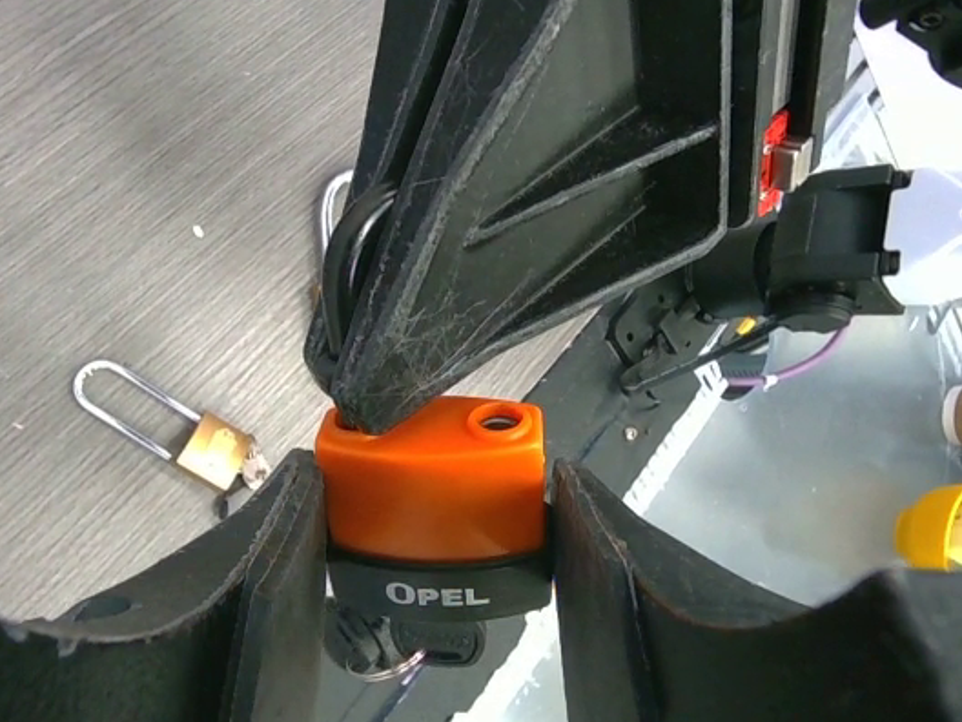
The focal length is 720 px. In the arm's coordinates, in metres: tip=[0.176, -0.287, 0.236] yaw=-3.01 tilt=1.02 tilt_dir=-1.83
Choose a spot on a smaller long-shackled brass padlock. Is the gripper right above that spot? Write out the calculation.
Smaller long-shackled brass padlock: pixel (217, 449)
Going straight down, the gripper lands at: (444, 468)
Error right in the picture ≈ 0.004 m
Error up in the picture ≈ -0.007 m, after correcting for the viewing angle (in raw pixels, the point is above the landing spot)
Picture right, in the arm's axes = (cos(yaw), sin(yaw)) = (cos(-3.01), sin(-3.01)) = (-0.991, -0.131)
Picture up, in the arm's axes = (-sin(yaw), cos(yaw)) = (0.131, -0.991)
Move = error right * picture right + error up * picture up = 0.004 * (-0.991, -0.131) + (-0.007) * (0.131, -0.991) = (-0.005, 0.006) m
Goal = tip + move = (0.176, -0.287) + (-0.005, 0.006) = (0.171, -0.281) m
Distance to move = sqrt((-0.005)^2 + 0.006^2) = 0.008 m
Lined up (within 0.02 m)? 0.008 < 0.02, so yes
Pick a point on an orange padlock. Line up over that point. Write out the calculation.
Orange padlock: pixel (436, 513)
Going straight down, the gripper lands at: (444, 468)
Error right in the picture ≈ -0.015 m
Error up in the picture ≈ -0.005 m
Picture right, in the arm's axes = (cos(yaw), sin(yaw)) = (cos(-3.01), sin(-3.01)) = (-0.991, -0.131)
Picture up, in the arm's axes = (-sin(yaw), cos(yaw)) = (0.131, -0.991)
Move = error right * picture right + error up * picture up = -0.015 * (-0.991, -0.131) + (-0.005) * (0.131, -0.991) = (0.014, 0.007) m
Goal = tip + move = (0.176, -0.287) + (0.014, 0.007) = (0.190, -0.280) m
Distance to move = sqrt(0.014^2 + 0.007^2) = 0.016 m
Lined up already (within 0.02 m)? 0.016 < 0.02, so yes
